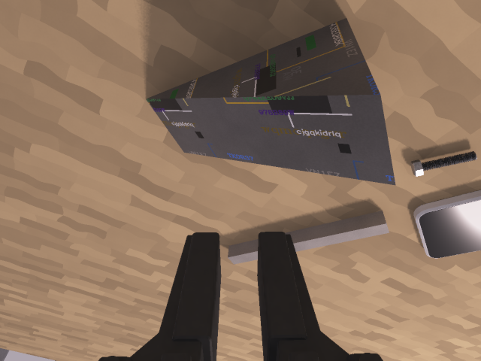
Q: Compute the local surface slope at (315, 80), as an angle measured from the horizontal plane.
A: Approx. 90 degrees
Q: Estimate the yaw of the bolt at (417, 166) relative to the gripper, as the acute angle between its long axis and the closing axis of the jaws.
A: Approx. 23 degrees
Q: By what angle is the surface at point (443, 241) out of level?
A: Approx. 0 degrees
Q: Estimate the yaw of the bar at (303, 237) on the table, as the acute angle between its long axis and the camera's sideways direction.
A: Approx. 27 degrees
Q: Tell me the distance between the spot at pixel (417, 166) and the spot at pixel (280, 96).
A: Approx. 12.7 centimeters
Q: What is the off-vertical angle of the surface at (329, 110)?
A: Approx. 59 degrees
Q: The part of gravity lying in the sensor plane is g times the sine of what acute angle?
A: Approx. 45 degrees
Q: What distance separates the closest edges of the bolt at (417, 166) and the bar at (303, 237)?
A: Approx. 4.4 centimeters
